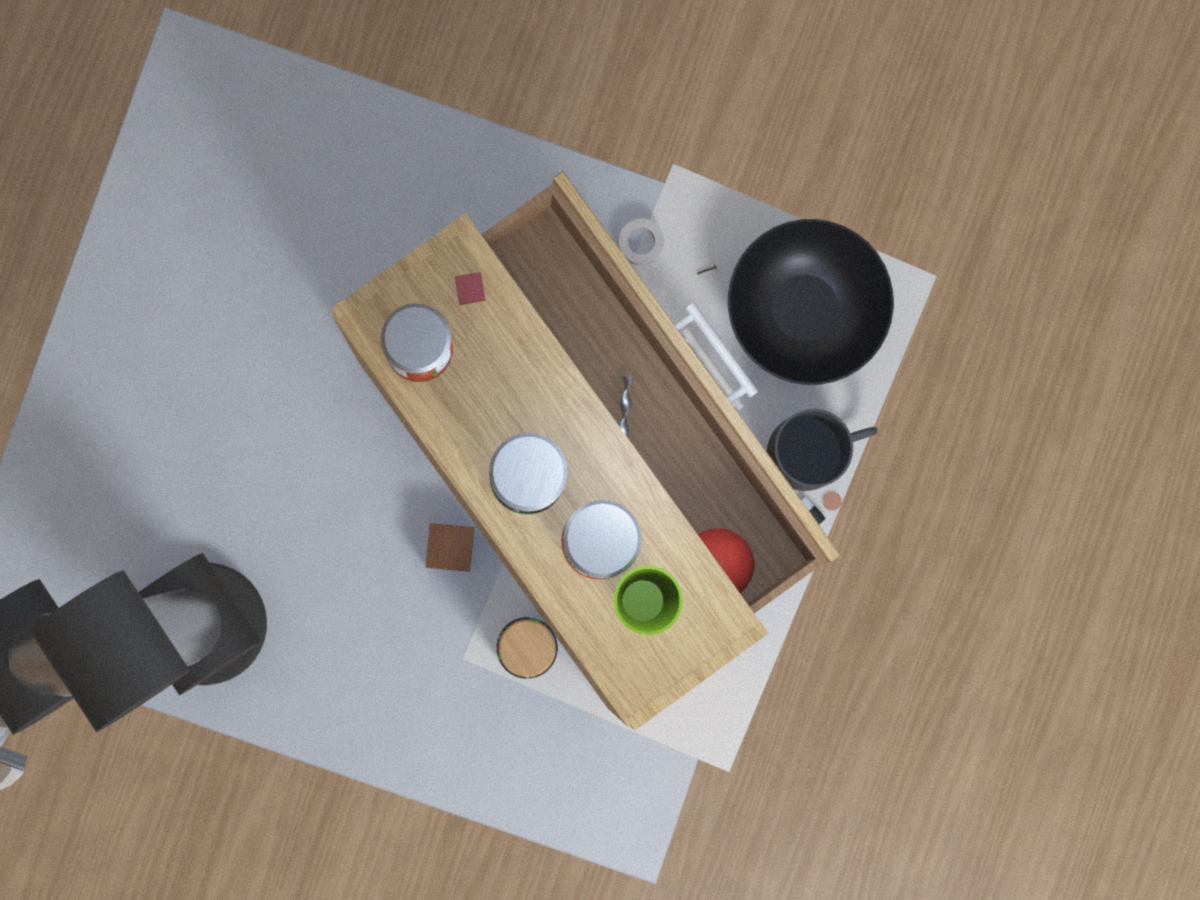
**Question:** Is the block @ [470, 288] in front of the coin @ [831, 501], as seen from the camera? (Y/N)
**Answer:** Y.

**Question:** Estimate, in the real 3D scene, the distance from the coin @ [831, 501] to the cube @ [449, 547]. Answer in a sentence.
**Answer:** The real-world distance between the coin @ [831, 501] and the cube @ [449, 547] is approximately 45 centimeters.

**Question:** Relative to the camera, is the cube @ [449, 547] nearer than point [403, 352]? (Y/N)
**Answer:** N.

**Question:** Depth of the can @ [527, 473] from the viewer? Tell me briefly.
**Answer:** The can @ [527, 473] sits 291 centimeters from the camera.

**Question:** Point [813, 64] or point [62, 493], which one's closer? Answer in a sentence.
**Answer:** In this photo, of point [62, 493] and point [813, 64], the one closer to the camera is point [62, 493].

